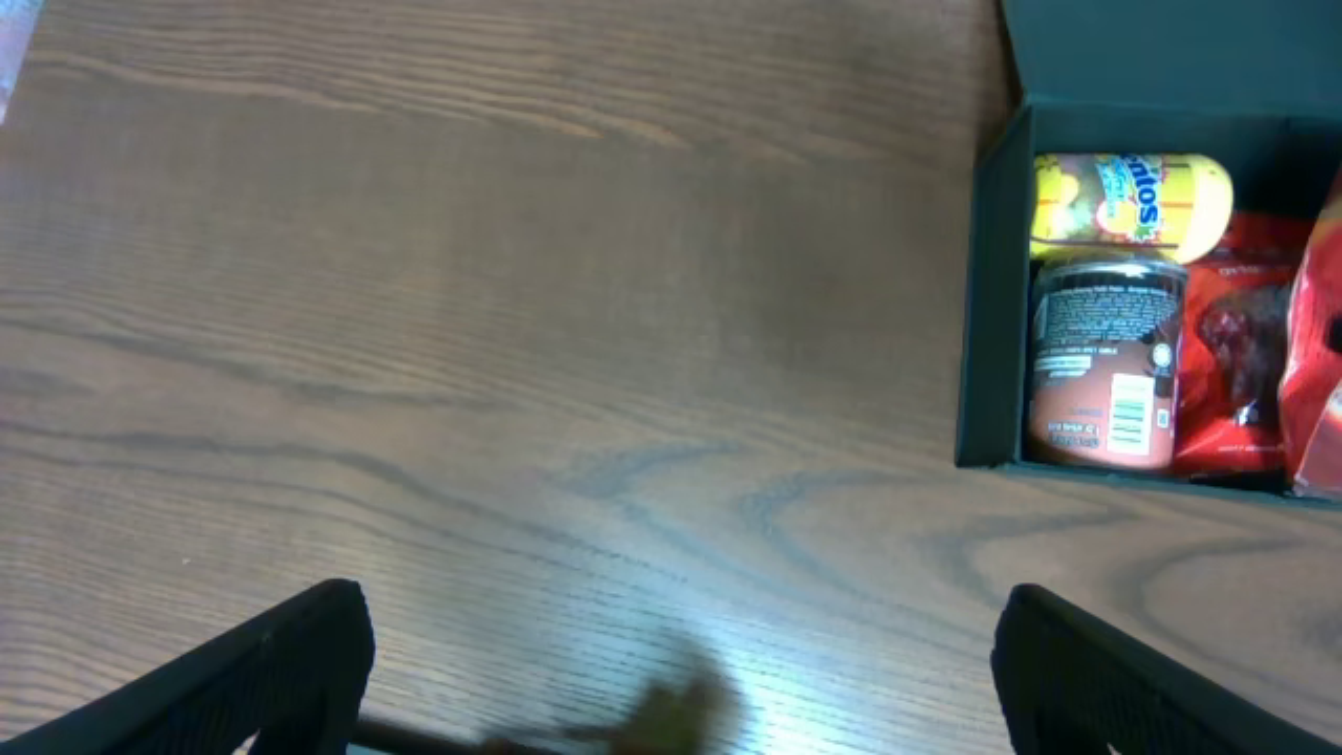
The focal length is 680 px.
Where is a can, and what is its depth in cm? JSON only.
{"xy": [1106, 317], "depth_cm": 33.0}
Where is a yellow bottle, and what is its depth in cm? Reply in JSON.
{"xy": [1116, 200], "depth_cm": 34.6}
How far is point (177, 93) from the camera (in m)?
0.486
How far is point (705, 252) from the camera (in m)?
0.425
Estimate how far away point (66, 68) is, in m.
0.501
